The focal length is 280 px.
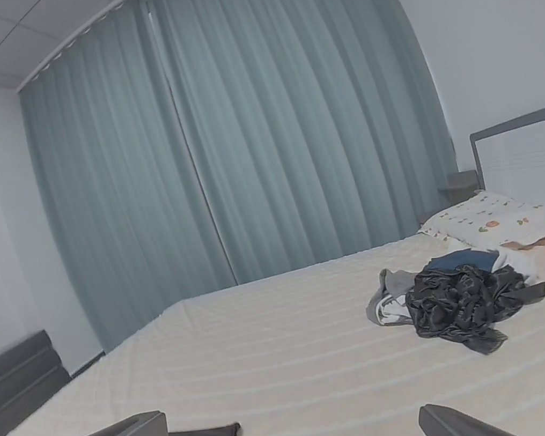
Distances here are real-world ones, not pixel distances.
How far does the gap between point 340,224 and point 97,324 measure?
7.743 feet

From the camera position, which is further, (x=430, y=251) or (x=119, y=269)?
(x=119, y=269)

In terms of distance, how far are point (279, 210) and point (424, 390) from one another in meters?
1.56

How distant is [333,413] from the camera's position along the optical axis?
1.278 feet

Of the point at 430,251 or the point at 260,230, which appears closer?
the point at 430,251

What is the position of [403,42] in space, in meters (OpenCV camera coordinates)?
(0.832, -1.195, 1.618)

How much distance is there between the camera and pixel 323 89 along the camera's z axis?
1756mm

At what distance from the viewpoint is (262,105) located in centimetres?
183.6

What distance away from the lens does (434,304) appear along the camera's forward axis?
20.49 inches

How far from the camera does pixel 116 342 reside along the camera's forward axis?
7.353 ft

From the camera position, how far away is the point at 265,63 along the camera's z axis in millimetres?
1808

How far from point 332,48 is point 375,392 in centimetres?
195.2

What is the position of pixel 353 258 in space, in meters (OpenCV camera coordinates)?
(0.417, 0.202, 1.386)

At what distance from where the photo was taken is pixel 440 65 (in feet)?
4.73

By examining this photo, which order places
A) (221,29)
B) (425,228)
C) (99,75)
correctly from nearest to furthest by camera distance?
(425,228) → (221,29) → (99,75)

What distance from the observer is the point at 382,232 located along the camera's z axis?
5.804ft

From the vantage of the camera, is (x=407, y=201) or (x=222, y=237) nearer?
(x=407, y=201)

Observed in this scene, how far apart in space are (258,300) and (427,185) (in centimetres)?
136.1

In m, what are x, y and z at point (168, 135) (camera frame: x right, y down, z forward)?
(-0.746, -0.610, 1.970)

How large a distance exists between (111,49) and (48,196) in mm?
1427

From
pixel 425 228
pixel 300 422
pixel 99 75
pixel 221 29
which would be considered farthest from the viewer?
pixel 99 75

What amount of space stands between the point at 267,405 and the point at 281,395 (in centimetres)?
3.6

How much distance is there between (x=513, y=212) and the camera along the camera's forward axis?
84.1 cm
